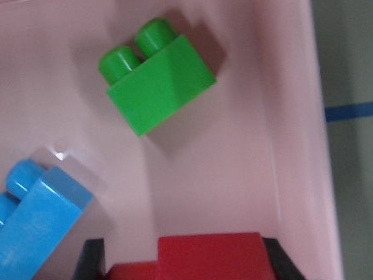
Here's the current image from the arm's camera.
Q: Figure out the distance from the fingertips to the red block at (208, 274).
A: Roughly 1.4 in.
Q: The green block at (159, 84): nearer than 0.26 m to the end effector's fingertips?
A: Yep.
